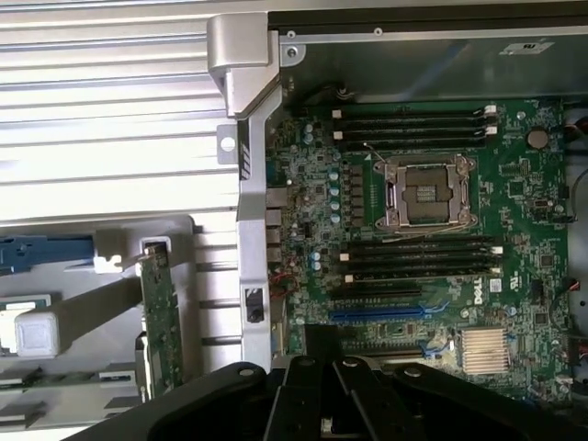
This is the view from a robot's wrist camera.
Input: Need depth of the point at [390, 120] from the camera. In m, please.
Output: About 0.354 m.
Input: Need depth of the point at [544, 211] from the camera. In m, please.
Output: About 0.359 m.
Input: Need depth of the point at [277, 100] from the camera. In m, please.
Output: About 0.222 m.
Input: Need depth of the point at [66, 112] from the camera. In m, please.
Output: About 0.376 m.
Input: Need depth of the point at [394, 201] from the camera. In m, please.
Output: About 0.353 m.
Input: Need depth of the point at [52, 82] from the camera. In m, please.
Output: About 0.375 m.
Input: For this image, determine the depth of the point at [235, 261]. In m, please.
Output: About 0.379 m.
